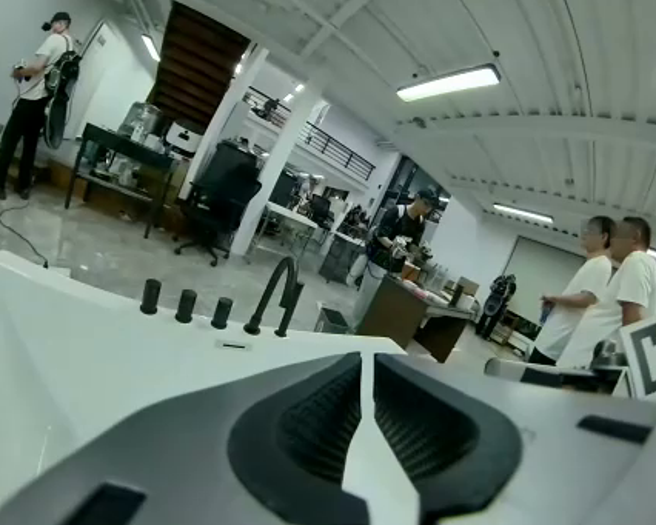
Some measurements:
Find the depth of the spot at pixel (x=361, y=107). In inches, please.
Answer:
123.3
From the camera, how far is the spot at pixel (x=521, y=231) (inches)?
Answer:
165.7
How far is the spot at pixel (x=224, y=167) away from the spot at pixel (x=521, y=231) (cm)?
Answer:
601.6
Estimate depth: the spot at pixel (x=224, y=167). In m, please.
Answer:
2.947
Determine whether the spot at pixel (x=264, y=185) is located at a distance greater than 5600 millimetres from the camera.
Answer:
No
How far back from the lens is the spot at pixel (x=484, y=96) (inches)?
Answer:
70.5
